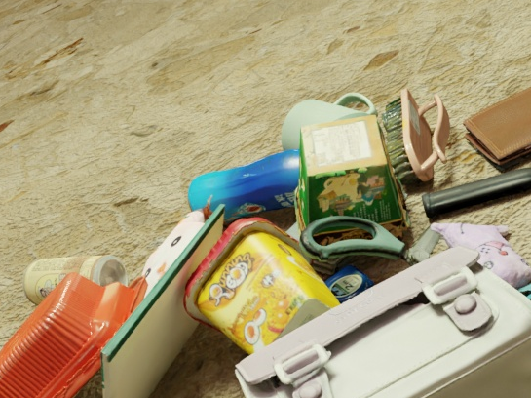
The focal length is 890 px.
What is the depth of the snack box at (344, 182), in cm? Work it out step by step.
Edges: (373, 114), (373, 221)
Physical span ≈ 10.9 cm
Apparent span = 221 - 114 = 107 px
Distance from the camera = focal length · physical span / apparent span = 890 · 10.9 / 107 = 90.7 cm
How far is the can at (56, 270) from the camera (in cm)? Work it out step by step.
Edges: (23, 285), (122, 263)
Physical span ≈ 11.8 cm
Apparent span = √((122 - 23)² + (285 - 263)²) = 101 px
Distance from the camera = focal length · physical span / apparent span = 890 · 11.8 / 101 = 104.0 cm
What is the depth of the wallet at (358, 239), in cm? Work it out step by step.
Edges: (303, 251), (396, 234)
Physical span ≈ 10.3 cm
Apparent span = √((396 - 303)² + (251 - 234)²) = 95 px
Distance from the camera = focal length · physical span / apparent span = 890 · 10.3 / 95 = 96.5 cm
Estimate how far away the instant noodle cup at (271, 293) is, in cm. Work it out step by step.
Edges: (227, 227), (335, 306)
Physical span ≈ 12.4 cm
Apparent span = √((335 - 227)² + (306 - 227)²) = 134 px
Distance from the camera = focal length · physical span / apparent span = 890 · 12.4 / 134 = 82.4 cm
